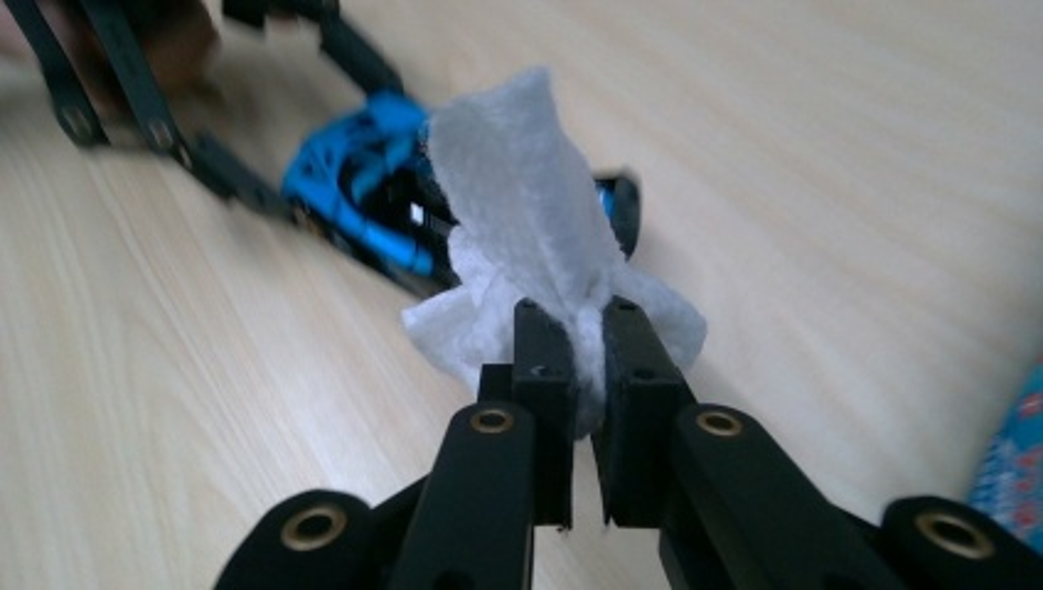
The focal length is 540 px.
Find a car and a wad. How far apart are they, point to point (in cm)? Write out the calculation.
Car: at (370, 205), depth ≈ 19.7 cm
Wad: at (530, 232), depth ≈ 10.1 cm
Difference in the image plane ≈ 6.1 cm
Depth difference = 19.7 - 10.1 = 9.6 cm
Distance = sqrt(difference in the image plane^2 + depth difference^2) = sqrt(6.1^2 + 9.6^2) = 11.4 cm
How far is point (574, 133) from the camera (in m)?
0.235
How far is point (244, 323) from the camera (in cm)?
20.6
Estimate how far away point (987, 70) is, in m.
0.226
